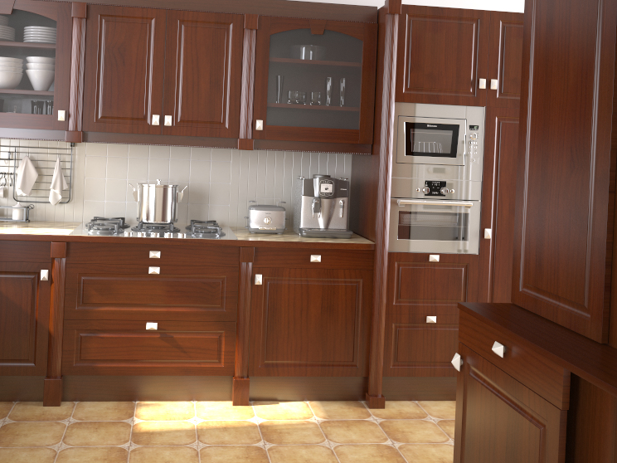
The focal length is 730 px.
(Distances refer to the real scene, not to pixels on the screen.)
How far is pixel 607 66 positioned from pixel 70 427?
2.61 m

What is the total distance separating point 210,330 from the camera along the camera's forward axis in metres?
3.66

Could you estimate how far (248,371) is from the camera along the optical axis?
12.2ft

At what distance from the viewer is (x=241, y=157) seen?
4160mm

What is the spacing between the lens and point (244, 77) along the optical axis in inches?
143

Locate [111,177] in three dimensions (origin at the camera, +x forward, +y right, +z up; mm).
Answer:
(4041, -1102, 302)

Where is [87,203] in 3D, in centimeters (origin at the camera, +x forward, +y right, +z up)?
(403, -123, 15)

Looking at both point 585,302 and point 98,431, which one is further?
point 98,431

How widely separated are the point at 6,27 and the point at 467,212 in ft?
8.17

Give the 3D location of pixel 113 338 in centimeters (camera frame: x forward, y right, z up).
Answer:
(357, -95, -52)

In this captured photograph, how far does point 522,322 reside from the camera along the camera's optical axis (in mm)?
2160

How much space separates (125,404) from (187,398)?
30 cm

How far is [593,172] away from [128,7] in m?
2.44

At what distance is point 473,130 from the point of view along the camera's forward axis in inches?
150

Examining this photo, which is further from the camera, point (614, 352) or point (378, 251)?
point (378, 251)

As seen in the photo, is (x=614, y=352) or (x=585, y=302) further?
(x=585, y=302)

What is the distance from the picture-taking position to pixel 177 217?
3.82 meters

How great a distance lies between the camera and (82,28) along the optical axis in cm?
346

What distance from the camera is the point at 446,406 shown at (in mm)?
3857

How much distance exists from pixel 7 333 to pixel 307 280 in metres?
1.46

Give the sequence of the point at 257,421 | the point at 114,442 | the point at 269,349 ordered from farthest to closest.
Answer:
1. the point at 269,349
2. the point at 257,421
3. the point at 114,442

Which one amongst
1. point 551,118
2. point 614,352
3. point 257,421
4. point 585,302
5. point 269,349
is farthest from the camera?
point 269,349

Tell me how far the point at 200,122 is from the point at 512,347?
83.2 inches
